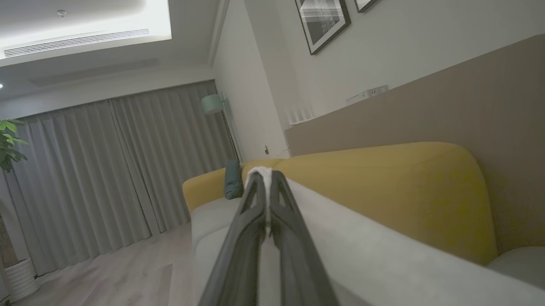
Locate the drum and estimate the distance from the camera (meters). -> I don't see any drum in this image.
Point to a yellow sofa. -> (388, 189)
